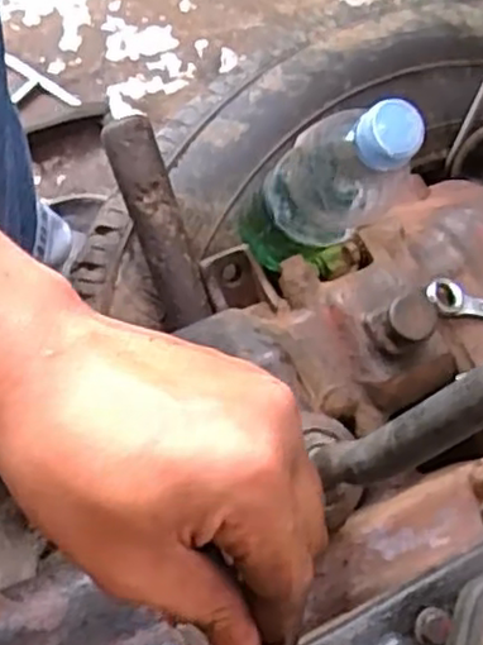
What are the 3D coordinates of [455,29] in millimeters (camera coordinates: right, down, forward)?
(174, -237, 656)

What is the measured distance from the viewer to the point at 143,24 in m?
0.879

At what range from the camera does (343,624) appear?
388mm

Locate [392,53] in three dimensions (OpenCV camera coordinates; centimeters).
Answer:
(12.1, -21.5, 65.0)

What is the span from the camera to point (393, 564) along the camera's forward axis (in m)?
0.443

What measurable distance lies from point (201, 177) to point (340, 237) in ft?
0.496

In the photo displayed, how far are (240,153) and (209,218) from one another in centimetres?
5.6

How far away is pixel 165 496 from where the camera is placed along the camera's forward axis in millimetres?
250

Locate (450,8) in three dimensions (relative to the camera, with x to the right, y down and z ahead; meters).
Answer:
(0.170, -0.255, 0.656)

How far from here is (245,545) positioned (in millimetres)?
257

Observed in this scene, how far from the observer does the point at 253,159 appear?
2.071 feet

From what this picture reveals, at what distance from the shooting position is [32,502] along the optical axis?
26.6cm

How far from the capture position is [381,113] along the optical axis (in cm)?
40.8

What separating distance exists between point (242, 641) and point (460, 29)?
0.535 meters

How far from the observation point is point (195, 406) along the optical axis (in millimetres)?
258

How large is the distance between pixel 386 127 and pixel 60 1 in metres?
0.605
